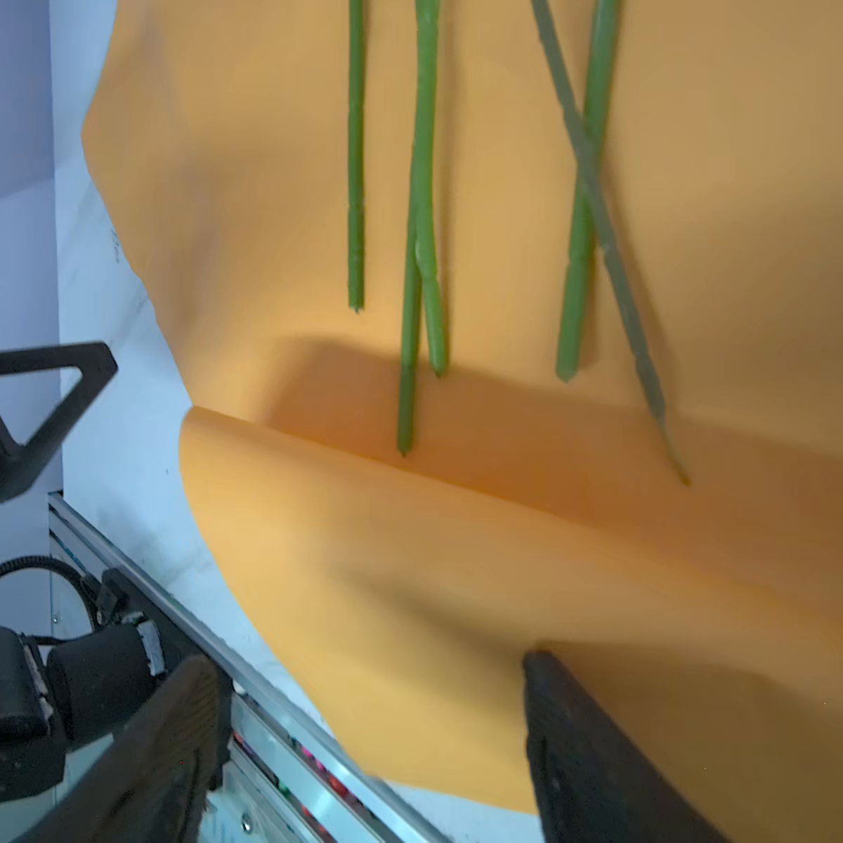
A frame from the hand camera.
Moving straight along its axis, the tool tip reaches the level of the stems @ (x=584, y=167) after 3.1 inches.
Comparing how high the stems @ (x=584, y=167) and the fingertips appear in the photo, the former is higher.
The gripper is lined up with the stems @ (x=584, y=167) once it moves 2.4 inches right and 3.3 inches up.
